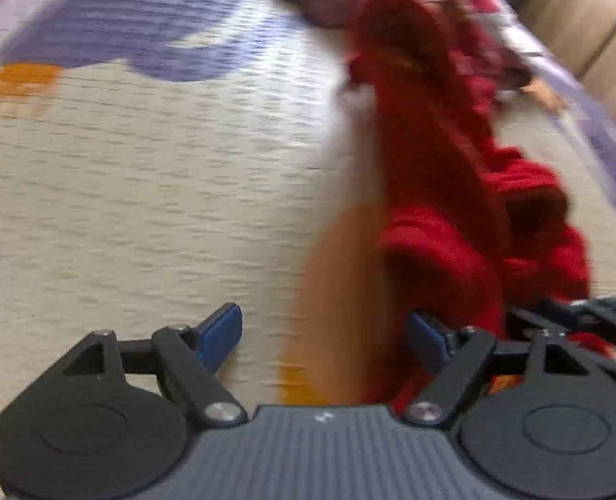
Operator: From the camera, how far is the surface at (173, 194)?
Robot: The surface at (173, 194) sits about 0.192 m away.
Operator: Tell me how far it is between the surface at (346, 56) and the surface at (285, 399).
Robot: About 0.330 m, straight-line.
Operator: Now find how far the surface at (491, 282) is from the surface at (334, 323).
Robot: They're about 0.094 m apart.
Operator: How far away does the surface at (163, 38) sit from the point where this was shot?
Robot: The surface at (163, 38) sits about 0.258 m away.
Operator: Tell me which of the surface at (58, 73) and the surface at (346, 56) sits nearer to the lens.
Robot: That would be the surface at (58, 73).
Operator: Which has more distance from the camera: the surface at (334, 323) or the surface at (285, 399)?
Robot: It would be the surface at (334, 323).
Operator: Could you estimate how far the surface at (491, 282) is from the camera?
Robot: Roughly 0.179 m from the viewpoint.
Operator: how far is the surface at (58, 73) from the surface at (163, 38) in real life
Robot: The distance is about 0.104 m.
